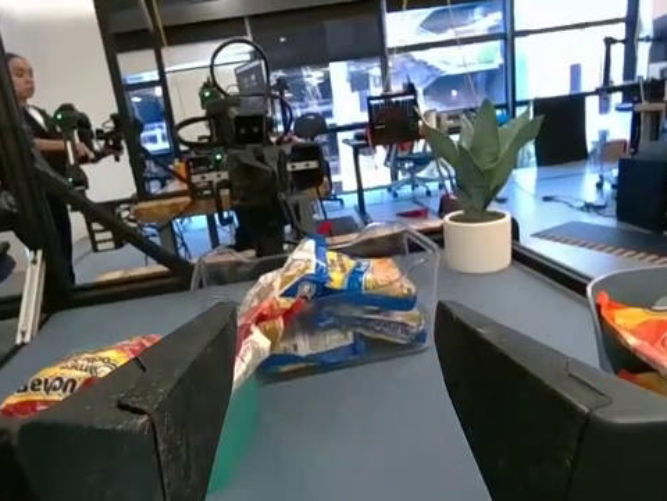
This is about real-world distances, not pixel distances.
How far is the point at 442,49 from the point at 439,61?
0.393ft

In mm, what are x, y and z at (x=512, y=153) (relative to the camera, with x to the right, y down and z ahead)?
(241, -131, 633)

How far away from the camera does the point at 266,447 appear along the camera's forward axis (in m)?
0.352

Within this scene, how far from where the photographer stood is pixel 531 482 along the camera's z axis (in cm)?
7.3

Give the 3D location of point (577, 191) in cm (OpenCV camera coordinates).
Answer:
(222.3, -54.0, 428.9)

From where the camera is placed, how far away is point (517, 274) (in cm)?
63.8

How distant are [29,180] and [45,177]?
0.021 m

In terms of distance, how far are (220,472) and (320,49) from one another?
15.261 feet

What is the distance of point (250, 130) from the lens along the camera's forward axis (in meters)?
0.592

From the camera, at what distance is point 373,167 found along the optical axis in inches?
179.44

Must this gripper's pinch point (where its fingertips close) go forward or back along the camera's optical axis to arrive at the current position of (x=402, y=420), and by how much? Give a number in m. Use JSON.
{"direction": "forward", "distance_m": 0.259}

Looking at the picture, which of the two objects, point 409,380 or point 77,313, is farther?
point 77,313

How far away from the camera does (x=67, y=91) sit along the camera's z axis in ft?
9.129

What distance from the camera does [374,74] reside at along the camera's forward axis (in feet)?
14.908

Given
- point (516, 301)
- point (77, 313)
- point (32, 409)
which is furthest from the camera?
point (77, 313)

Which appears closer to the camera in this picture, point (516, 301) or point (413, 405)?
point (413, 405)

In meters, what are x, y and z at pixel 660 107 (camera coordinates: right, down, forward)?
(2.259, -0.986, 3.271)

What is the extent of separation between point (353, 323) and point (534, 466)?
1.294 ft

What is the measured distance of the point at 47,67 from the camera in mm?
2741

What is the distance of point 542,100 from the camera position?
4.711 m

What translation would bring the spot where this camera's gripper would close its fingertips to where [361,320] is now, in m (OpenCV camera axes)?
(0.025, 0.053, 0.355)

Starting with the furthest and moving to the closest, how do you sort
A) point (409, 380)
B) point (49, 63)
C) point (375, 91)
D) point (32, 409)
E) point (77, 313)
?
point (375, 91) > point (49, 63) > point (77, 313) > point (409, 380) > point (32, 409)

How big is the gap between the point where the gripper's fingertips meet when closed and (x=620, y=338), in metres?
0.239

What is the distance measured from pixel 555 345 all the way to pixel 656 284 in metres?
0.151

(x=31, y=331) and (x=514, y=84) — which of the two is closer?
(x=31, y=331)

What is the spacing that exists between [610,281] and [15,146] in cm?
74.6

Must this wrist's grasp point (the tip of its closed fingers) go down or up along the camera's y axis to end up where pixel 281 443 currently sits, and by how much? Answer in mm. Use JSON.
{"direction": "down", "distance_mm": 133}
